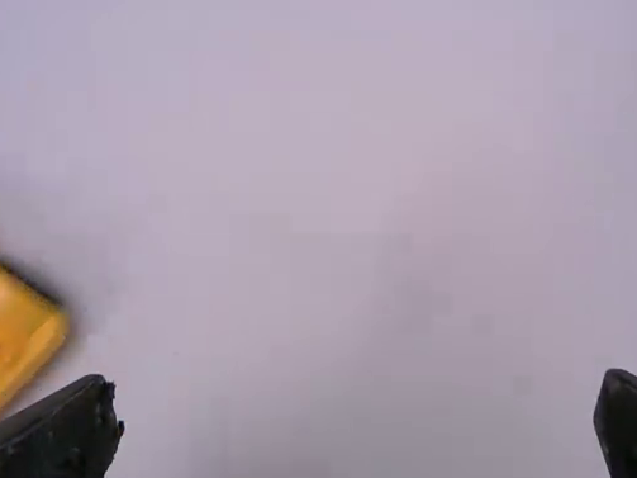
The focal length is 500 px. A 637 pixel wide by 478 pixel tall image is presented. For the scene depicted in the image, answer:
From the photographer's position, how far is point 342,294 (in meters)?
0.201

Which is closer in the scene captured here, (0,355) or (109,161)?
(0,355)

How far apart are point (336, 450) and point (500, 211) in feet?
0.387

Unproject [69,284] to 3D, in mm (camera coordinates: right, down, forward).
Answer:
(-99, 18, 204)

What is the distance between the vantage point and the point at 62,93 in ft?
0.749

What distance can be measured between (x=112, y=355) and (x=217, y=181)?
8.0 centimetres

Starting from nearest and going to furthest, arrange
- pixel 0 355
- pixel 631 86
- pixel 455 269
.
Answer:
pixel 0 355
pixel 455 269
pixel 631 86

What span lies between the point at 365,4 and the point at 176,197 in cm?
13.2

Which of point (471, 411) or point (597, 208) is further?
point (597, 208)

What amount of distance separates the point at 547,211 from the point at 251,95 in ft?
0.467

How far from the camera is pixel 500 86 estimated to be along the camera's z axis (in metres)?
0.228

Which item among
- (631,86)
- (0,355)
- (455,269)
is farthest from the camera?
(631,86)

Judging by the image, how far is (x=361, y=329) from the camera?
197 mm

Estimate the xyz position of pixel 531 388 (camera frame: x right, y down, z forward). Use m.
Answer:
(0.083, 0.058, 0.189)

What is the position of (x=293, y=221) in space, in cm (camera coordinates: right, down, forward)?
(-1.0, -0.8, 21.0)

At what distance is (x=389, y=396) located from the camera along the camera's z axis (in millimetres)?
190

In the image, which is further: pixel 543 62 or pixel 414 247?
pixel 543 62

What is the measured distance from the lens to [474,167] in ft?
0.709

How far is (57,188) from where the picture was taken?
0.216 metres

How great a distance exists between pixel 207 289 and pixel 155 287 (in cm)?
2.1

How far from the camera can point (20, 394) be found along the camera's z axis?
0.631 ft

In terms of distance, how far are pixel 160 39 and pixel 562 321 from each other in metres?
0.220

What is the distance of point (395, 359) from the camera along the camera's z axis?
19.4 centimetres
